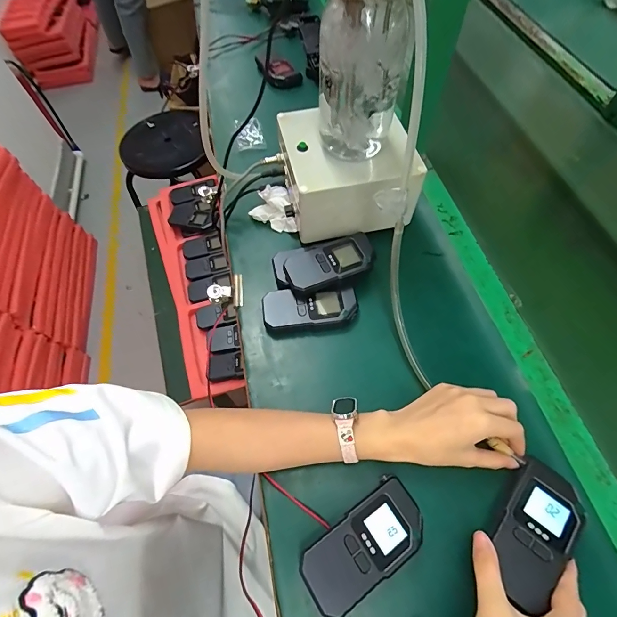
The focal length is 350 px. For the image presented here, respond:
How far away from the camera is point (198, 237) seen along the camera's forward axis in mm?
810

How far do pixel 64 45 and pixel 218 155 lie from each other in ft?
4.405

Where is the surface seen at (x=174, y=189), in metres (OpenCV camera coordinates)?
(-0.334, -0.295, 0.873)

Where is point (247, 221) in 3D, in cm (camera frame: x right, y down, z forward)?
(-9.3, -13.3, 53.4)

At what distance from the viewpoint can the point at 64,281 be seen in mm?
1164

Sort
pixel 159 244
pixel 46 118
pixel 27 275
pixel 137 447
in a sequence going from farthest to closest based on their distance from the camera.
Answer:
pixel 46 118 → pixel 27 275 → pixel 159 244 → pixel 137 447

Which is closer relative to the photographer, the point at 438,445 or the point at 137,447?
the point at 137,447

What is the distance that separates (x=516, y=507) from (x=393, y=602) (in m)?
0.137

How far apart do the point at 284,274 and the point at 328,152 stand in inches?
6.50

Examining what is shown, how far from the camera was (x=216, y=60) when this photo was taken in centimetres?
72.6

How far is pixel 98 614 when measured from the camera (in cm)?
24.4

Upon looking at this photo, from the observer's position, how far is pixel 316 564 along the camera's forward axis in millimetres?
295

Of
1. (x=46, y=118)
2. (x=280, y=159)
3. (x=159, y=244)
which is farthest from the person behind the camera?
(x=46, y=118)

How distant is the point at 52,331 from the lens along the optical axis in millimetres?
1060

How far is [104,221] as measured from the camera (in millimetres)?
1521

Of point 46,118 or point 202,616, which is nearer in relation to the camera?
point 202,616

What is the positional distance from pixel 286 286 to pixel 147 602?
0.344 meters

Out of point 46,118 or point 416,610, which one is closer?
point 416,610

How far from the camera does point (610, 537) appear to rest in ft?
1.056

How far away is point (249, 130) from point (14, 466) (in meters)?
0.571

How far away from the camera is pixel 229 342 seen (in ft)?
2.241

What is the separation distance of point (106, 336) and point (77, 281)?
22.4 centimetres

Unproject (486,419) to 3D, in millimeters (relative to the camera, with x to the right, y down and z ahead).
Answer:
(159, 100, 315)
